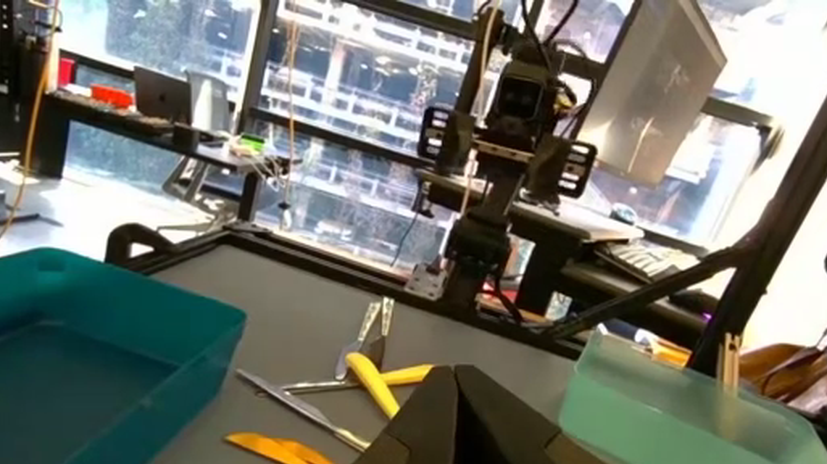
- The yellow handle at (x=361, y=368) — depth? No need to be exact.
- 53 centimetres
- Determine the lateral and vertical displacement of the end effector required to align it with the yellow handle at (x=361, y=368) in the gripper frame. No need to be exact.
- 5 centimetres left, then 19 centimetres down
